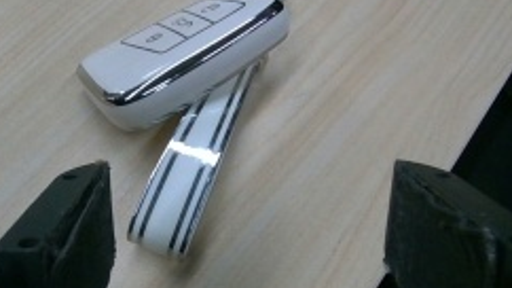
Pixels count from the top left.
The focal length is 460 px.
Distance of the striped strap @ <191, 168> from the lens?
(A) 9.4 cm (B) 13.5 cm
B
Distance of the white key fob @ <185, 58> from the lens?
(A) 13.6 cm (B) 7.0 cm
A
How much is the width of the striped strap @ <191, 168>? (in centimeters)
1.6 cm
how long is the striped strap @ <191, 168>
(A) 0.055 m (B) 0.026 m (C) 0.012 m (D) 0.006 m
A
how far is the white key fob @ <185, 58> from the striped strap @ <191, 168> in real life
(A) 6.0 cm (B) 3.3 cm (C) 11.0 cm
B
